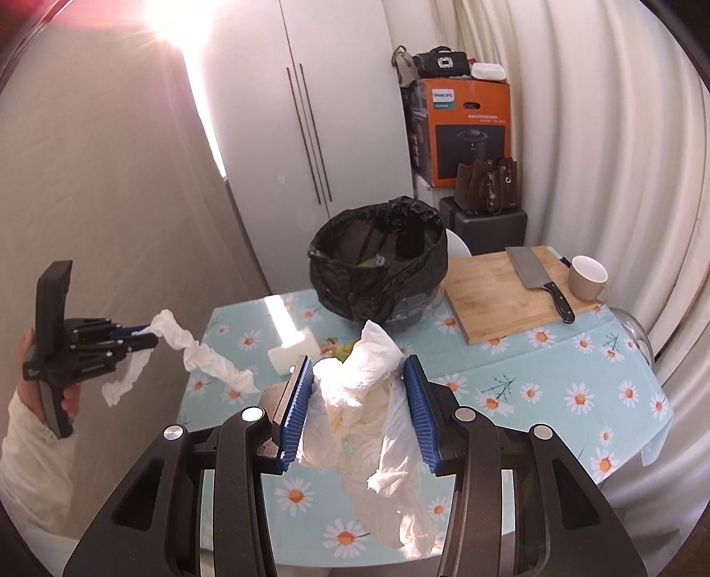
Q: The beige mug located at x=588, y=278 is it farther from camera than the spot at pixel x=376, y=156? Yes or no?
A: no
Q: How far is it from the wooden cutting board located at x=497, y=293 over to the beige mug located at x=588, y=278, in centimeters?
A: roughly 22.2 centimeters
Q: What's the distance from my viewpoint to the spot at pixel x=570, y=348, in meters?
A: roughly 0.401 meters
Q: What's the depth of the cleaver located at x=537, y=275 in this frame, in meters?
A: roughly 0.536 meters
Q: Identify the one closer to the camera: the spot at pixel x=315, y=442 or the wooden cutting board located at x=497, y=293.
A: the spot at pixel x=315, y=442
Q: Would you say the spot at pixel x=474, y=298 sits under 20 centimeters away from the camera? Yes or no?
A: no
